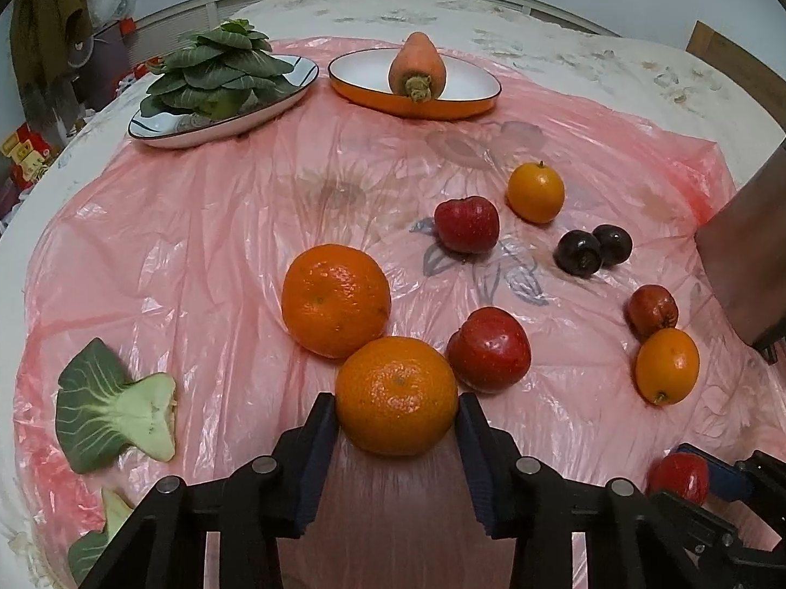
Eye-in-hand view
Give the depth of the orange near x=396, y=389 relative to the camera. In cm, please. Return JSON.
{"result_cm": 10.3}
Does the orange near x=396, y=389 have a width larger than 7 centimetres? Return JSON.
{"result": false}
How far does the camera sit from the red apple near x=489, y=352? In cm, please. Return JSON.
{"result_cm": 11.9}
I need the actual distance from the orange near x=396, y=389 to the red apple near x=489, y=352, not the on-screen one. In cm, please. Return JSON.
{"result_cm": 3.9}
